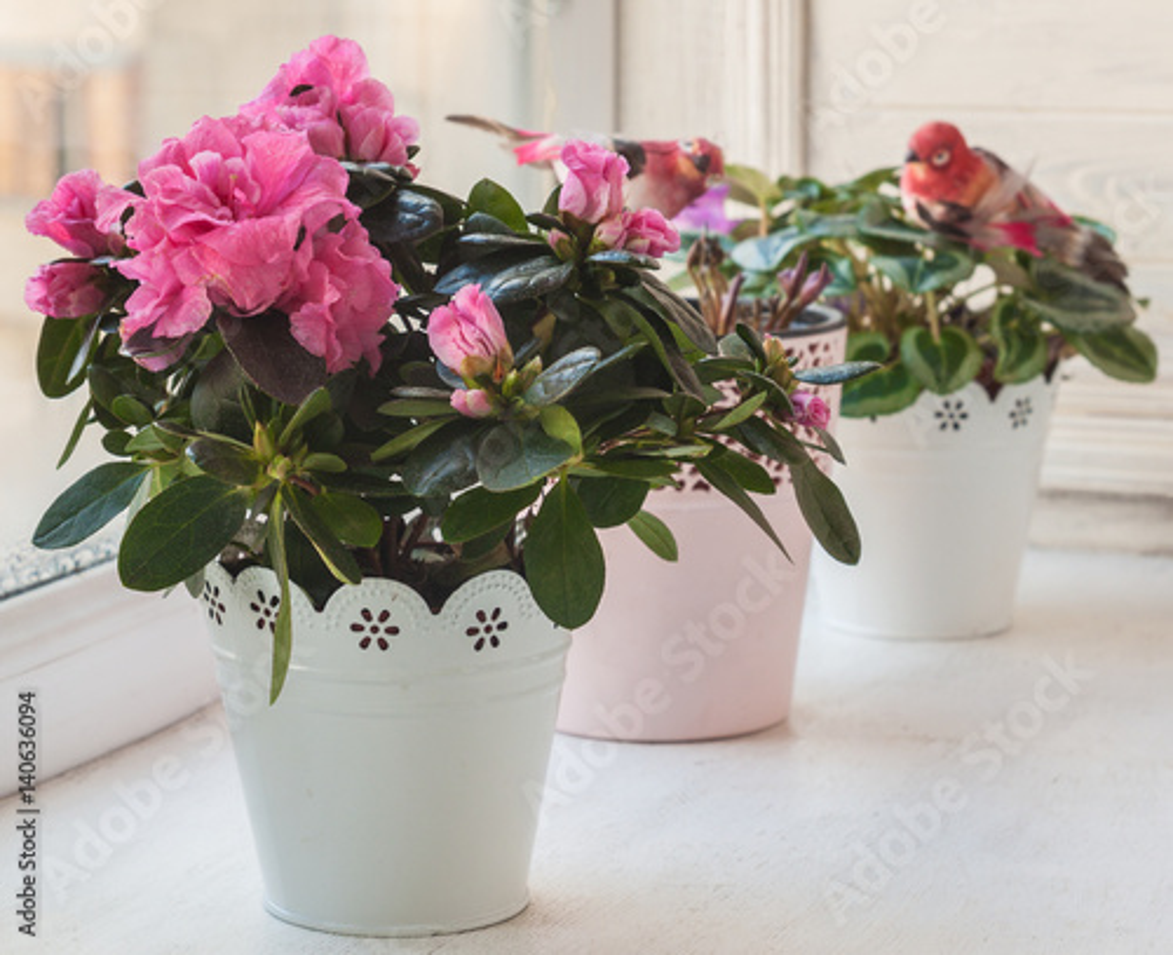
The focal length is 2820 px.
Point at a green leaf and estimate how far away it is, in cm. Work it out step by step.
Location: (564, 559)
Opposite edges: (559, 482), (571, 627)
Size in the image = sqrt((571 - 559)^2 + (627 - 482)^2) = 145 px
Physical size ≈ 4.9 cm
Depth = focal length * physical size / size in the image = 2820 * 4.9 / 145 = 95.3 cm
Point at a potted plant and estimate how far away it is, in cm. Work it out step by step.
Location: (378, 468)
Opposite edges: (301, 52), (470, 925)
Size in the image = sqrt((470 - 301)^2 + (925 - 52)^2) = 889 px
Physical size ≈ 30.7 cm
Depth = focal length * physical size / size in the image = 2820 * 30.7 / 889 = 97.4 cm
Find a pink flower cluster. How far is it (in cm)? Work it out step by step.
Location: (242, 221)
Opposite edges: (41, 310), (416, 132)
Size in the image = sqrt((416 - 41)^2 + (310 - 132)^2) = 415 px
Physical size ≈ 13.7 cm
Depth = focal length * physical size / size in the image = 2820 * 13.7 / 415 = 93.1 cm
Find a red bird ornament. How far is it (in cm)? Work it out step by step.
Location: (643, 160)
Opposite edges: (449, 118), (723, 174)
Size in the image = sqrt((723 - 449)^2 + (174 - 118)^2) = 280 px
Physical size ≈ 12.9 cm
Depth = focal length * physical size / size in the image = 2820 * 12.9 / 280 = 129.9 cm
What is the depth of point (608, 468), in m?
0.953
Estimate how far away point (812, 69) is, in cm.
163.4
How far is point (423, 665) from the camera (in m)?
0.991
